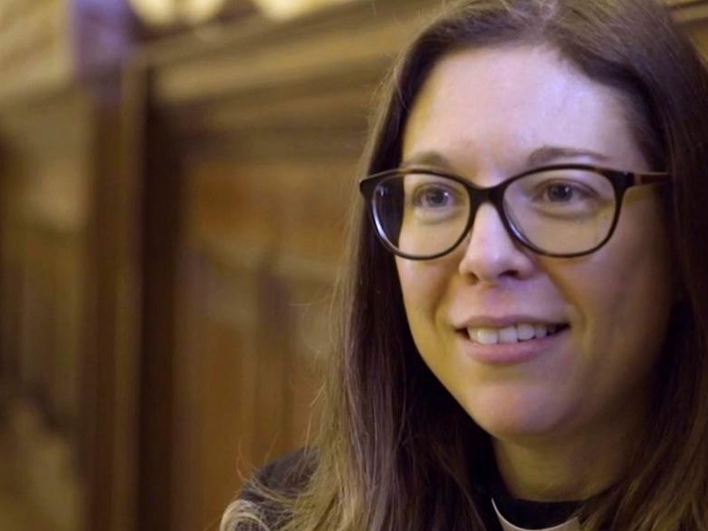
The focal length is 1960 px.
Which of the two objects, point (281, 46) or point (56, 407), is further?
point (56, 407)

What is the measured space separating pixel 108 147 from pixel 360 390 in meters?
2.56

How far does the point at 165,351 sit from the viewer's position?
340 cm

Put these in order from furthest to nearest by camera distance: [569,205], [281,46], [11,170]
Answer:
[11,170] → [281,46] → [569,205]

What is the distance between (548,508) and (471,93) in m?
0.24

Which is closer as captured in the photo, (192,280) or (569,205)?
(569,205)

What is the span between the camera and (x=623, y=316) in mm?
1063

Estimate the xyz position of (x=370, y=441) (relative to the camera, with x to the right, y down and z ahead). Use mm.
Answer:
(10, 104, 1164)

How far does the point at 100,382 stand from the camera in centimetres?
373

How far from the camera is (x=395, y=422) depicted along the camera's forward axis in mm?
1173

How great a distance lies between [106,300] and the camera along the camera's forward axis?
3799mm

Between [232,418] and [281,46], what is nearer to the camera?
[281,46]

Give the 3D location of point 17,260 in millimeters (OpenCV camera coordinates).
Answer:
(-1035, -14, 5991)

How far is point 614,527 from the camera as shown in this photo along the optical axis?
3.48 feet

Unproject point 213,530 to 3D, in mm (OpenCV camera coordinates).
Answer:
(-216, 409, 3019)

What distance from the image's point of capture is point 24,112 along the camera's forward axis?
5.28m

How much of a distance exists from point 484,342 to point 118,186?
2.67 m

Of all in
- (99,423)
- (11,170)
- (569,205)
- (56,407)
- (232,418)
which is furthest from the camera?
(11,170)

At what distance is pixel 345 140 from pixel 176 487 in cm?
120

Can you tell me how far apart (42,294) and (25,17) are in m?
0.76

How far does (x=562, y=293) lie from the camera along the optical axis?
107 centimetres

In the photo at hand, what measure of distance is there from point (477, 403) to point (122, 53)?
10.1 feet

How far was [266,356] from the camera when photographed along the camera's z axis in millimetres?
2690
